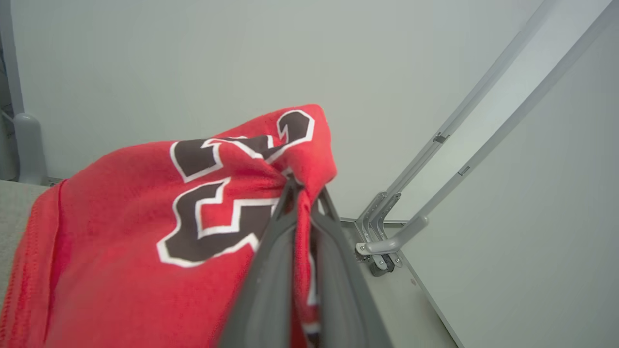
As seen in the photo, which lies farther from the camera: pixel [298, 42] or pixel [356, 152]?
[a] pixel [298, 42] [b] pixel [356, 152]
[b] pixel [356, 152]
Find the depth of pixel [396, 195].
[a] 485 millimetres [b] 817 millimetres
[b] 817 millimetres
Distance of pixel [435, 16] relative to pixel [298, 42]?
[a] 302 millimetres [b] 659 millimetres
[a] 302 millimetres
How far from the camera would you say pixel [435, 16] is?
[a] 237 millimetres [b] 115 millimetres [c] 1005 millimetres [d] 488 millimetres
[d] 488 millimetres
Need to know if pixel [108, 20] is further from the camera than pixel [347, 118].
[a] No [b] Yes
[a] No
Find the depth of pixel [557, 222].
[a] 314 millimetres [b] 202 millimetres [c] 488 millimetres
[c] 488 millimetres
